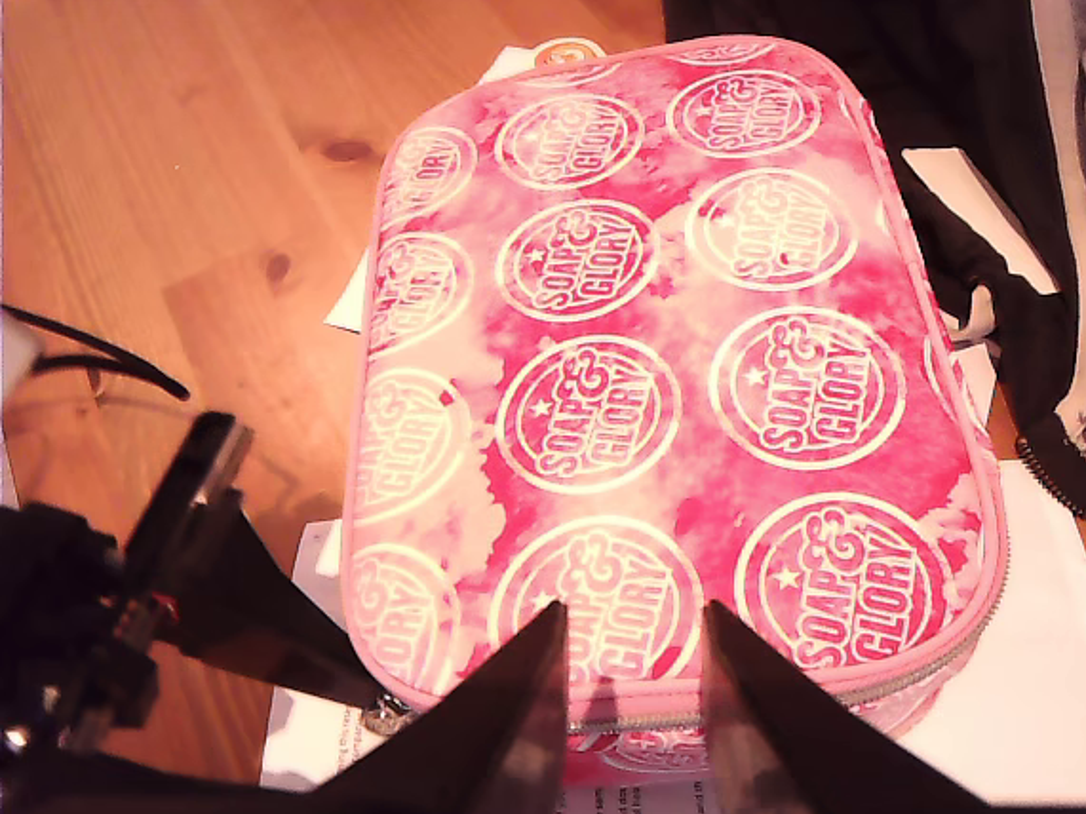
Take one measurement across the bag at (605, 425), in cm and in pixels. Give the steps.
True span ≈ 18.3 cm
Endpoints: (348, 475), (947, 359)
Apparent span = √((947 − 348)² + (475 − 359)²) = 610 px
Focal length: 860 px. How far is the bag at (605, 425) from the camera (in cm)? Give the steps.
Depth = focal length × true span / apparent span = 860 × 18.3 / 610 = 25.8 cm
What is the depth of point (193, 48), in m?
0.538
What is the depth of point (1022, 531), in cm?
32.3
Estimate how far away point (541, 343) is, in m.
0.274
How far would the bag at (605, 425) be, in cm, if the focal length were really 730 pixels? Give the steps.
Depth = focal length × true span / apparent span = 730 × 18.3 / 610 = 21.9 cm
